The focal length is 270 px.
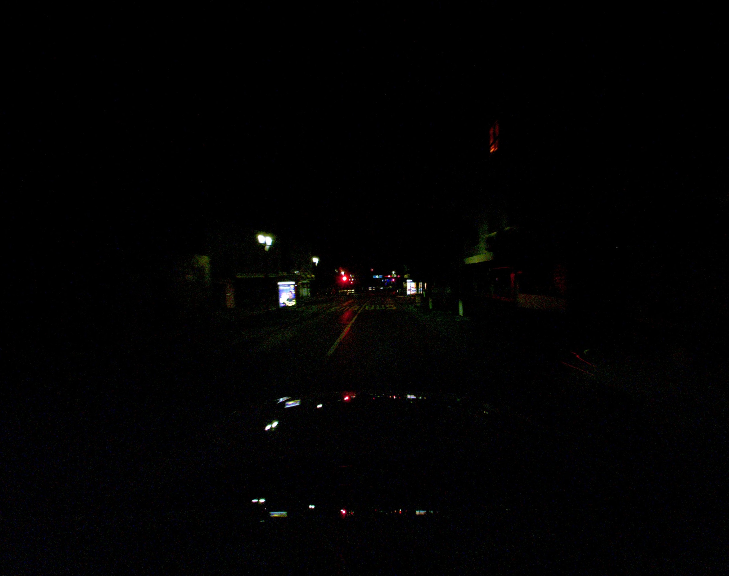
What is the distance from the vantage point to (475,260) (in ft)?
59.3

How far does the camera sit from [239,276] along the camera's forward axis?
25.6m

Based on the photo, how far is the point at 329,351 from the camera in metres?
6.83

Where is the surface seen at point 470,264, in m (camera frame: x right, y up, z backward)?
(7.14, 1.54, -19.29)

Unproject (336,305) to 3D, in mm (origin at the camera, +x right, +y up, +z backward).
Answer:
(-3317, -1836, -27119)

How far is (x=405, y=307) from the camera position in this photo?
1841 centimetres

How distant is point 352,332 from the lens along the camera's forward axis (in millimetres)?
9398

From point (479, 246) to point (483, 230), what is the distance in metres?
1.44

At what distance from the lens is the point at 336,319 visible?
14.1 metres

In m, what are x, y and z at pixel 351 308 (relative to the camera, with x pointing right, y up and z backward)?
(-1.45, -1.69, -21.57)

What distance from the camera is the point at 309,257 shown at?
5200 centimetres

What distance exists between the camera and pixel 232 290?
25138 millimetres

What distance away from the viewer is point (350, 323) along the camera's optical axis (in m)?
12.0

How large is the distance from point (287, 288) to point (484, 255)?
544 inches
